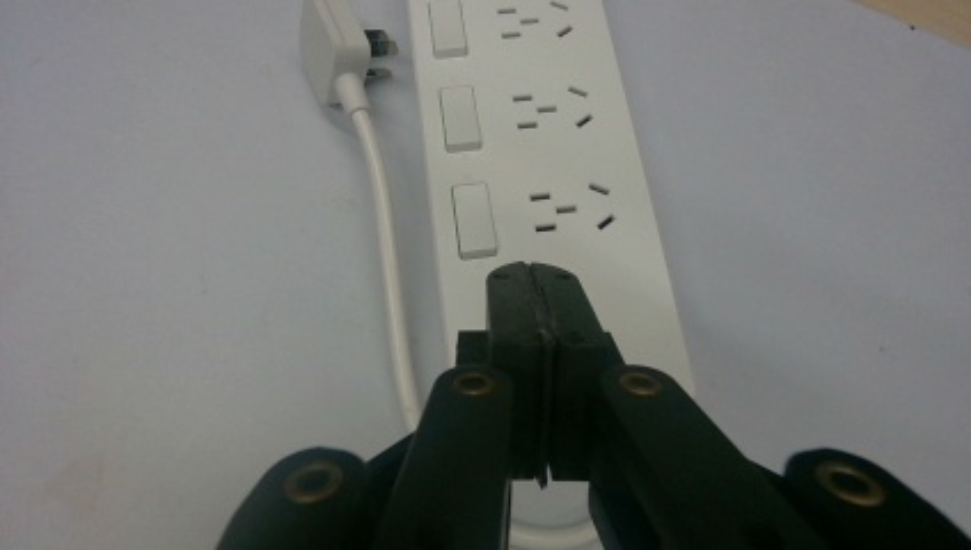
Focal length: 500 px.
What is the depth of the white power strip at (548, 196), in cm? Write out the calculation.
True size: about 8.5 cm
Edge pixels: (429, 210), (647, 186)
Size in the image = sqrt((647 - 429)^2 + (210 - 186)^2) = 219 px
Distance from the camera = focal length * true size / size in the image = 500 * 8.5 / 219 = 19.4 cm
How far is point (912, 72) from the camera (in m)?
0.237
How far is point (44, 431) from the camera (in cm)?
18.7
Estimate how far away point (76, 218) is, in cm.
21.0
